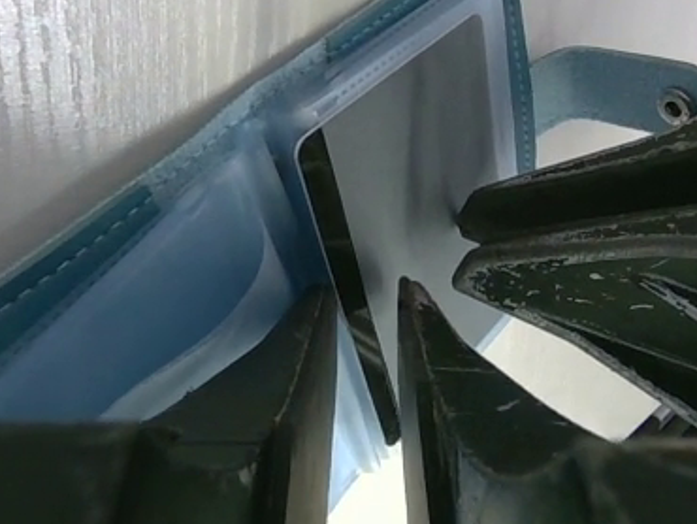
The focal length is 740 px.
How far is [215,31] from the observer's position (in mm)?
113

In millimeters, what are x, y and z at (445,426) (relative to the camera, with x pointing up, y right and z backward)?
(-17, 10, -79)

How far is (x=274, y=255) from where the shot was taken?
13.0 cm

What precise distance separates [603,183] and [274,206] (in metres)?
0.068

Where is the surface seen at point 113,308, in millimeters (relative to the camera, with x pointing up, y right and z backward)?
(-6, -33, -106)

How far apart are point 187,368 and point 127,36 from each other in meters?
0.053

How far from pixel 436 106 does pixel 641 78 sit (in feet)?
0.192

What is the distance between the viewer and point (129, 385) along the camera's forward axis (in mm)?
112

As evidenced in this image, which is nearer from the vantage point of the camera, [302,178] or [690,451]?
[690,451]

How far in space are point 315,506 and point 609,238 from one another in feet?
0.242

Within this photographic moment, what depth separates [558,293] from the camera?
14.7 cm

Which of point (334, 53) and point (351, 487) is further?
point (351, 487)

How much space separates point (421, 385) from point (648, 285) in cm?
6.5

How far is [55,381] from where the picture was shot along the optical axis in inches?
4.03

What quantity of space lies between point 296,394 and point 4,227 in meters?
0.047

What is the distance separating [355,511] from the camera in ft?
0.651

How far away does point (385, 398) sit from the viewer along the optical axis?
0.554 feet

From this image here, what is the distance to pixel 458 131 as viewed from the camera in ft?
0.513

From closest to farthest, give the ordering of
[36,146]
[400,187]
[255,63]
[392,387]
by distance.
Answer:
1. [36,146]
2. [255,63]
3. [400,187]
4. [392,387]

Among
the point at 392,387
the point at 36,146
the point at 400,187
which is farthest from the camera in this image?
the point at 392,387

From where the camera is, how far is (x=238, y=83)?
12.1cm

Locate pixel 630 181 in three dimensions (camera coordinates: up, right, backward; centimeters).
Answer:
(1.6, 5.7, -14.6)

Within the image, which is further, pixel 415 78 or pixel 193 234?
pixel 415 78
